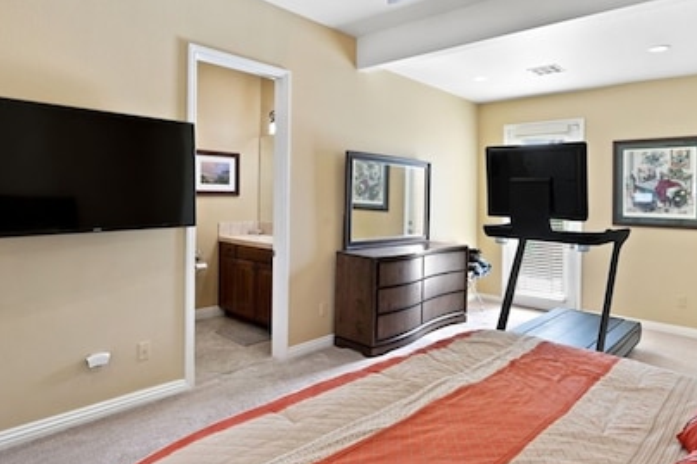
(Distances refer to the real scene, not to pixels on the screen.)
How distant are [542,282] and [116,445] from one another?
4.71 metres

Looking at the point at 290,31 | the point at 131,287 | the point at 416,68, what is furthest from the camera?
the point at 416,68

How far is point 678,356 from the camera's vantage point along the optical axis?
3929 mm

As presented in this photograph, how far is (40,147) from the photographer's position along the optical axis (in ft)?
8.19

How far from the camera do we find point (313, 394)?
1598mm

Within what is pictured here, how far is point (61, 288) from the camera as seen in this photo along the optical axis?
275 cm

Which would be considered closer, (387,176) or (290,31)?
(290,31)

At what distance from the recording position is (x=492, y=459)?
3.92ft

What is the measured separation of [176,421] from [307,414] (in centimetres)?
179

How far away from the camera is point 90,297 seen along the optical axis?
9.39 ft

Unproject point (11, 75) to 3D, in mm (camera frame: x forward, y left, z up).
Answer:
(2518, 1724, 816)

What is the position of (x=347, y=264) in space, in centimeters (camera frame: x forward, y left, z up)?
(415, -1, -28)

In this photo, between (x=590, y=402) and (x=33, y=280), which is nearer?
(x=590, y=402)

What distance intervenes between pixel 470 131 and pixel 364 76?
2.13 metres

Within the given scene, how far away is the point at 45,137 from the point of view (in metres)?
2.51

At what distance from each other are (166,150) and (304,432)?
7.20 ft

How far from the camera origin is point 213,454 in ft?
4.00

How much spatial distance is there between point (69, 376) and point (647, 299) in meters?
5.14

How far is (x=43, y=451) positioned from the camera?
8.45 ft

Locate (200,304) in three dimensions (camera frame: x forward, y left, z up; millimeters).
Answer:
(5207, 1563, -773)

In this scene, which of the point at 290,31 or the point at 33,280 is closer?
the point at 33,280

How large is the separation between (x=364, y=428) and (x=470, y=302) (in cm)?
476

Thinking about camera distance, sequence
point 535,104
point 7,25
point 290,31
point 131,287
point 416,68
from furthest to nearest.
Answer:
point 535,104
point 416,68
point 290,31
point 131,287
point 7,25
